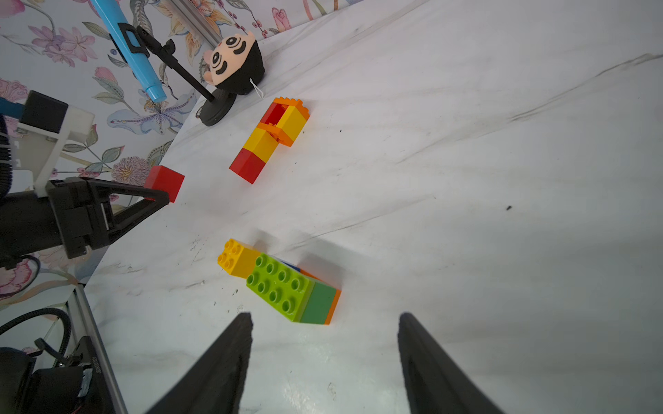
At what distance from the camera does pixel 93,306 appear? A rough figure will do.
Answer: Around 488 mm
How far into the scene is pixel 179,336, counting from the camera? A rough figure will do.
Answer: Around 318 mm
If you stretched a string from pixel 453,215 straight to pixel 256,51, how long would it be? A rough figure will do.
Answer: Around 478 mm
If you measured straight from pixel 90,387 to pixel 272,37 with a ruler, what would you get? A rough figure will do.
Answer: Around 725 mm
